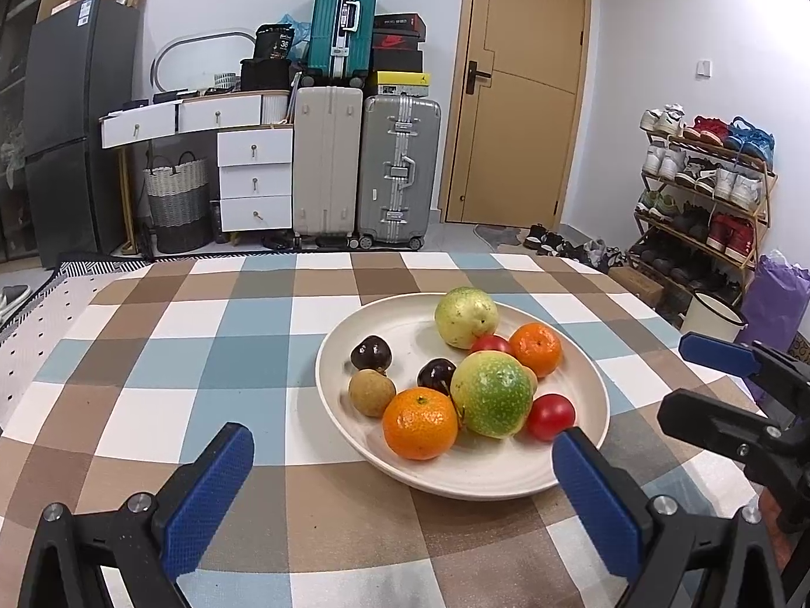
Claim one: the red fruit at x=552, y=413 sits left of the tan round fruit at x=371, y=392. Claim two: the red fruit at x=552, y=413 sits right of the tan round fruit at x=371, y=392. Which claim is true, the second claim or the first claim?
The second claim.
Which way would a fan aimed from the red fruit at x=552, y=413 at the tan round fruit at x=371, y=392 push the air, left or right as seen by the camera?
Left.
